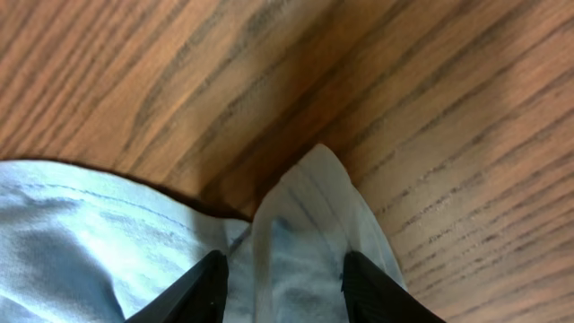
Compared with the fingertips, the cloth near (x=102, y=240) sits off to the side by 6.5 centimeters left.
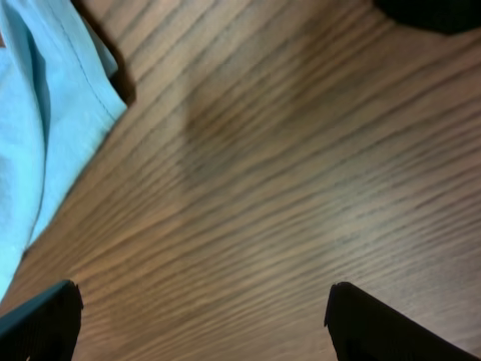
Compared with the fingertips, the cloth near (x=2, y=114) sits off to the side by 11.0 centimeters left.
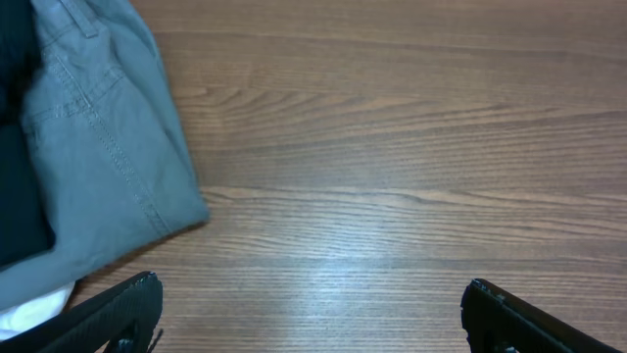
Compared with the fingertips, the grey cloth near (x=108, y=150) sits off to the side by 16.5 centimeters left.
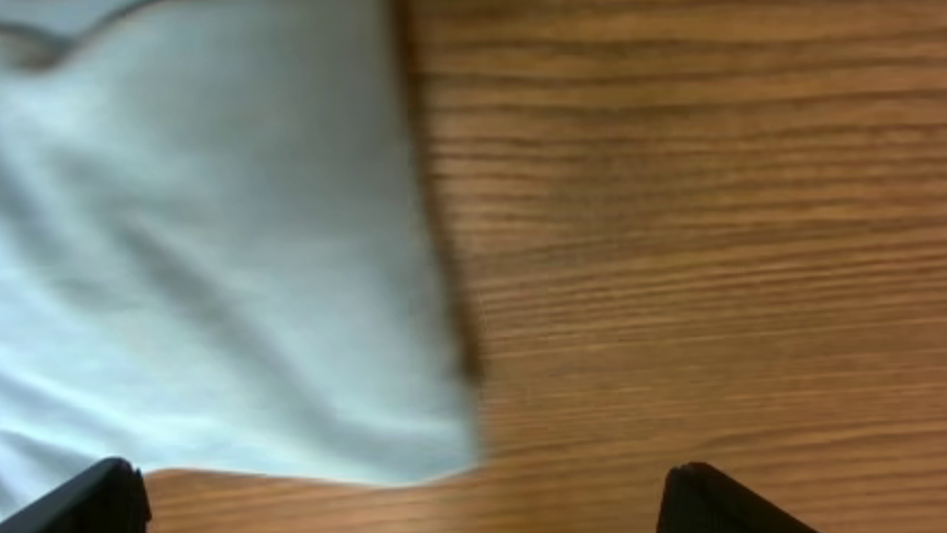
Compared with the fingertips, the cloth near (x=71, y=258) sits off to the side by 10.2 centimeters left.
